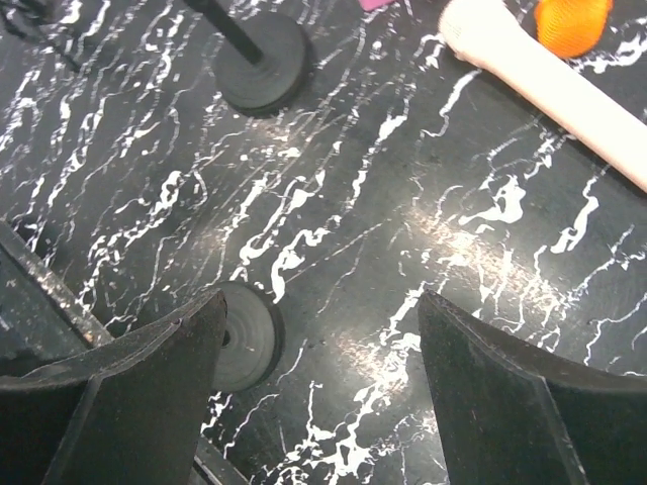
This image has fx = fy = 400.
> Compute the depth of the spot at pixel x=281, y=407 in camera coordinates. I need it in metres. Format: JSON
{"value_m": 0.375}
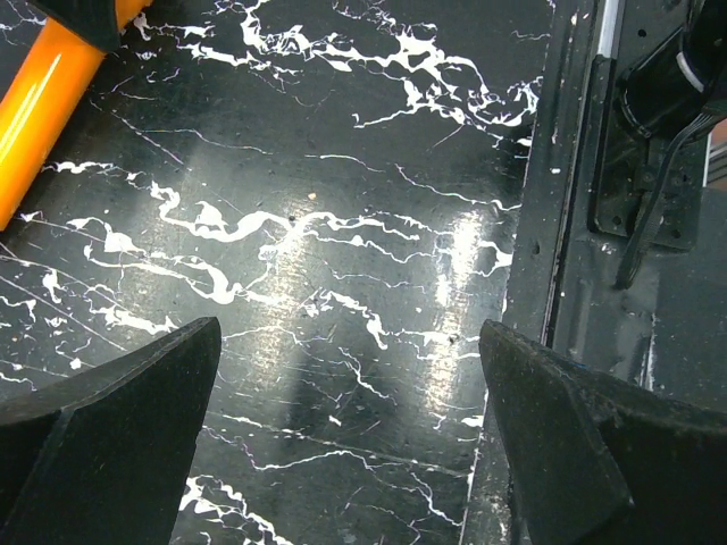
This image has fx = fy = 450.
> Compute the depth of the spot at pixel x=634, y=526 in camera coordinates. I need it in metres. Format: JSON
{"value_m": 0.072}
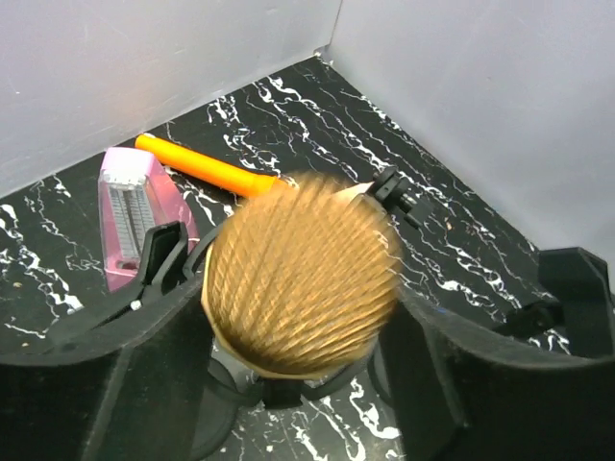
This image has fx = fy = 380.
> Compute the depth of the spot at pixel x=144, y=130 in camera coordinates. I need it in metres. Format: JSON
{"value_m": 0.566}
